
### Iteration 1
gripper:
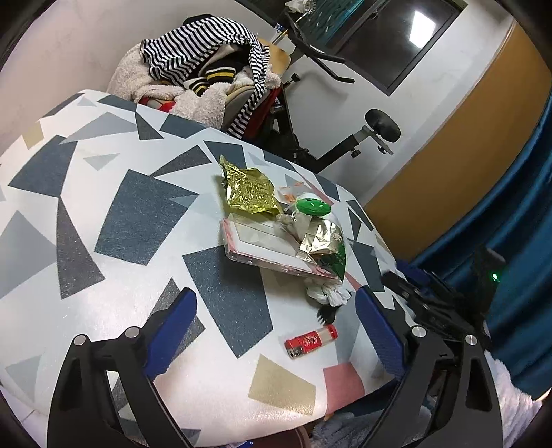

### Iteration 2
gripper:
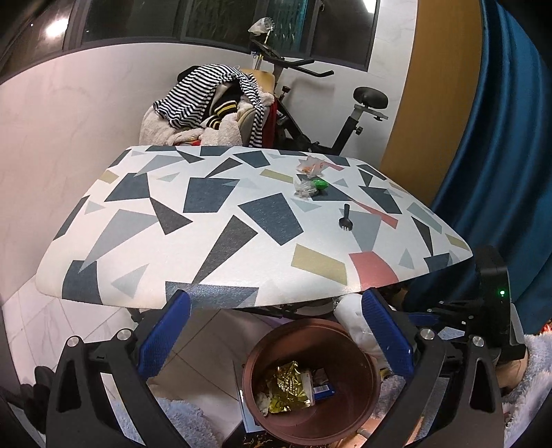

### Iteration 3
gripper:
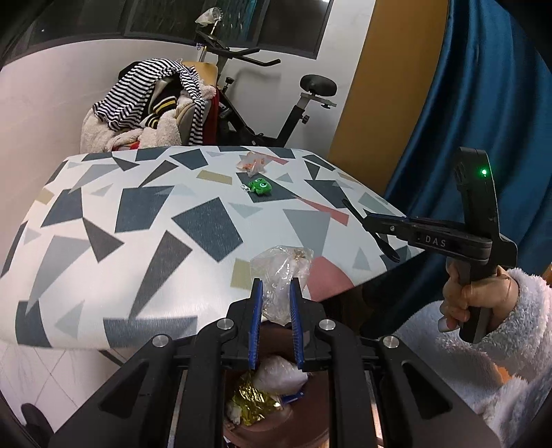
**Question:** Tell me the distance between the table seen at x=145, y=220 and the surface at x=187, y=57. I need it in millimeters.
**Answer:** 1534

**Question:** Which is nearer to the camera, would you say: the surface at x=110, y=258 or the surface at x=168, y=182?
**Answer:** surface at x=110, y=258

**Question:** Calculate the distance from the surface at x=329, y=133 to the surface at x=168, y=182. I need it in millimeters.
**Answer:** 1184

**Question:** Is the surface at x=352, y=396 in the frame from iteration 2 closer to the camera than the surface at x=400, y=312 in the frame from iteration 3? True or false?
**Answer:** True.

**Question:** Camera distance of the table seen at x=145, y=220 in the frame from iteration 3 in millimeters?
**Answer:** 311

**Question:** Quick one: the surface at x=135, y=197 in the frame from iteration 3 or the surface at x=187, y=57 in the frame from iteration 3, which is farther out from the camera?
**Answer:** surface at x=187, y=57 in the frame from iteration 3

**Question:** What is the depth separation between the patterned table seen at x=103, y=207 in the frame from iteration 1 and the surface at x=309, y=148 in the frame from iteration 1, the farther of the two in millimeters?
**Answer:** 1114

